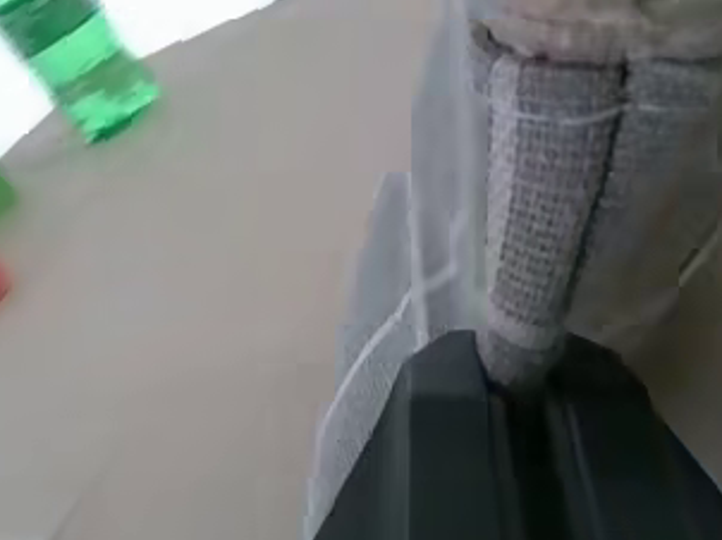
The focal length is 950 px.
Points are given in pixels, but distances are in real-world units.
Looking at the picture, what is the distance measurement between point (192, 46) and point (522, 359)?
746 mm

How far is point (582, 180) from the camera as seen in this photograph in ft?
0.22

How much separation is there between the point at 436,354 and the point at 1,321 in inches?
16.13

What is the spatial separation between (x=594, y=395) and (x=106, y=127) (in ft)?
2.02

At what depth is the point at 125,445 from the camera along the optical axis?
0.28m

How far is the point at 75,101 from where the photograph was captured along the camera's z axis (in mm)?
634

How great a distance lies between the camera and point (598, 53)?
2.43 inches

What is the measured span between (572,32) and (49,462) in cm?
27.5

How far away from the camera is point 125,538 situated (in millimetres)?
242

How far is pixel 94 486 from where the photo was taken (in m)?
0.27

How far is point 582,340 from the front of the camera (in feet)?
0.27

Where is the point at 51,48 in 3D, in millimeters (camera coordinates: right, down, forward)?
(-195, -140, 608)

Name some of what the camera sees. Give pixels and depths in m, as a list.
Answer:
- grey plaid pouch (567, 168): 0.066 m

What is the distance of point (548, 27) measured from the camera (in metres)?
0.06

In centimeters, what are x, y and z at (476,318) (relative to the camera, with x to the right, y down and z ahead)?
(1.0, 0.4, 7.8)
